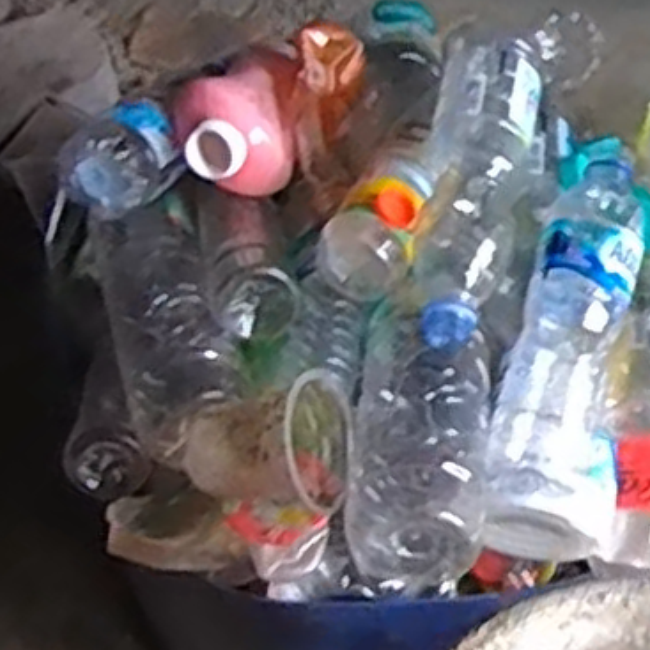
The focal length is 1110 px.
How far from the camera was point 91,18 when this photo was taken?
5.928 ft

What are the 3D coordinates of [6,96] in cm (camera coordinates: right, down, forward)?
(-43.4, -30.9, 162.0)

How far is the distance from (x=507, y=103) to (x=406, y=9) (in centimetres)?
27.3

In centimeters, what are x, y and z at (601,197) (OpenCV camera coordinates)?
(17.1, -7.8, 68.7)

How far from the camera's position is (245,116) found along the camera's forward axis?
0.825m

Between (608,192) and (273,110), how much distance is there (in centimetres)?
27.1

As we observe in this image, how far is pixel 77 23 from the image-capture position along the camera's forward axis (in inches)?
69.22

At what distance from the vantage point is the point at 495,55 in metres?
0.741

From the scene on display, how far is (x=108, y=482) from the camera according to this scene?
0.773 metres

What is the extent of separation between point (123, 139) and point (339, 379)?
233 millimetres

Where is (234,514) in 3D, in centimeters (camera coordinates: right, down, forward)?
(-5.7, 12.1, 70.9)

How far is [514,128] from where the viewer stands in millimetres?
738

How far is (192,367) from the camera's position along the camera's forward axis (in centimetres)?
75.4

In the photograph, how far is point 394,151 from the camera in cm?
77.1

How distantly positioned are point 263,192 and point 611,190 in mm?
264

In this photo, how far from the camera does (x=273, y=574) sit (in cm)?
74.8
